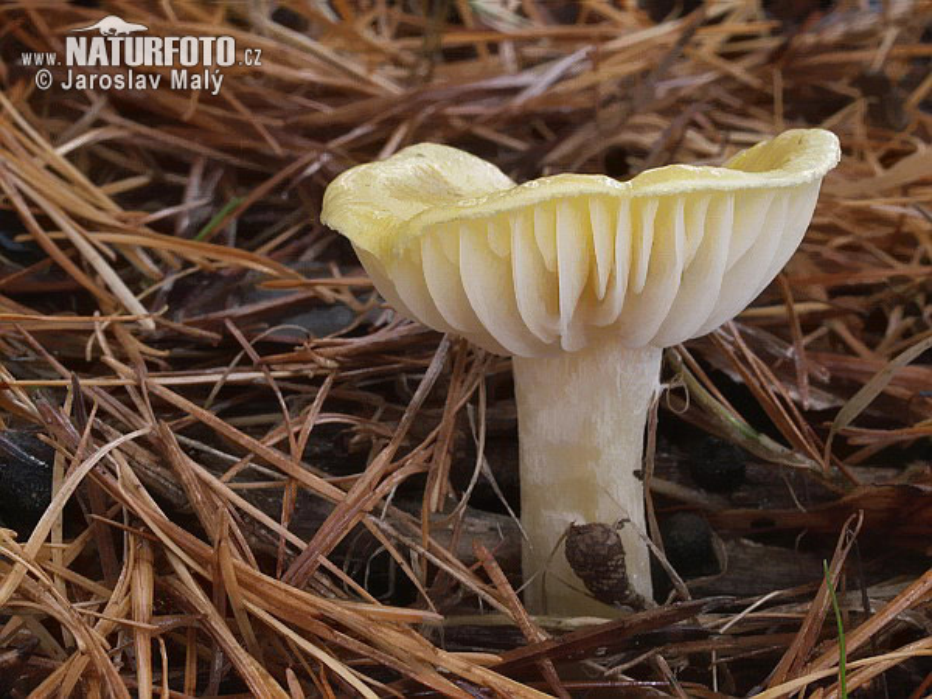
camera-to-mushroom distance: 5.2 inches
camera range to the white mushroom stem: 5.5 inches
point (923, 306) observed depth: 6.8 inches
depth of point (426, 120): 7.8 inches
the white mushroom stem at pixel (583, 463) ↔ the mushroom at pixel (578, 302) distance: 0.7 inches
